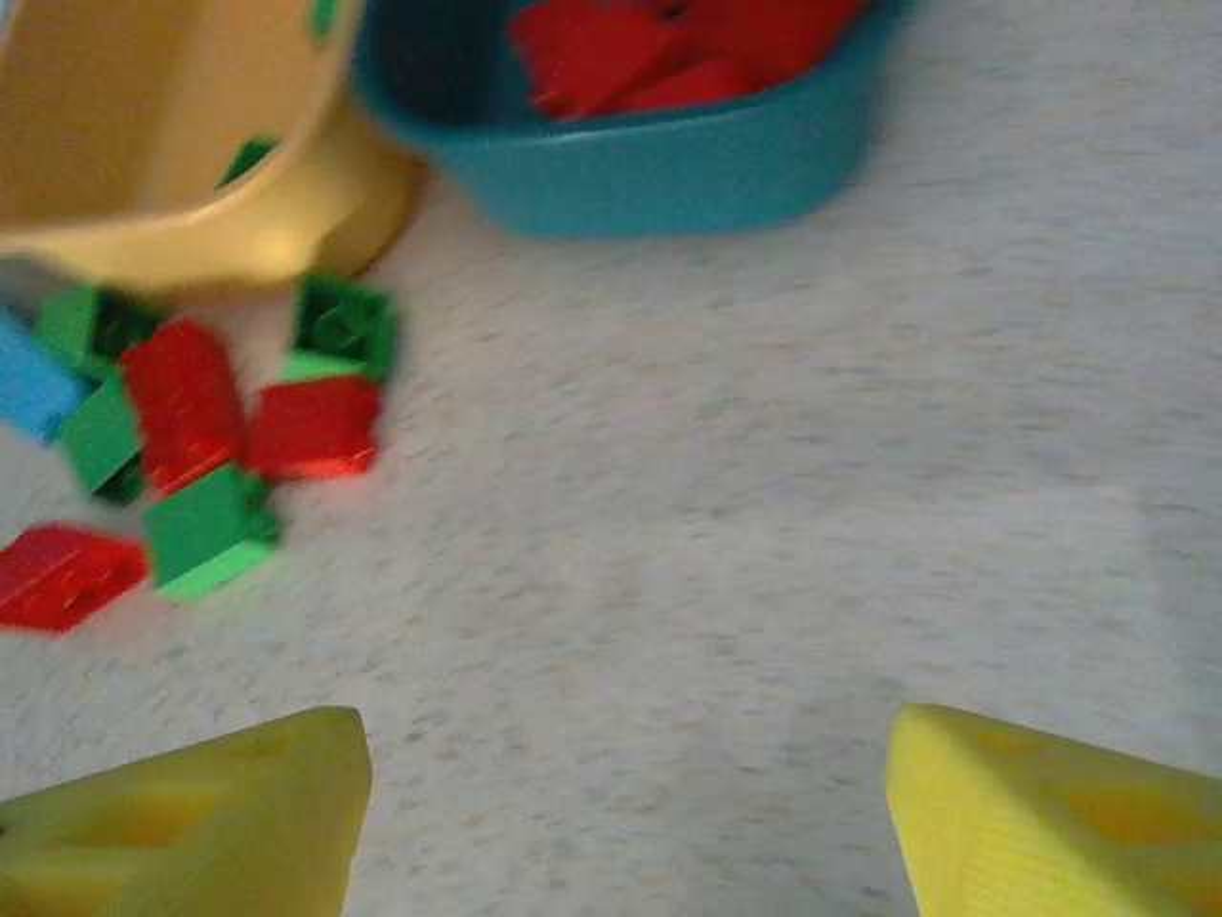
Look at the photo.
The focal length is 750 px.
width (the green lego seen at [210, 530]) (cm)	4
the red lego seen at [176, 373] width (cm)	3
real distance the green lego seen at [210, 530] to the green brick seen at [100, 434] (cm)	7
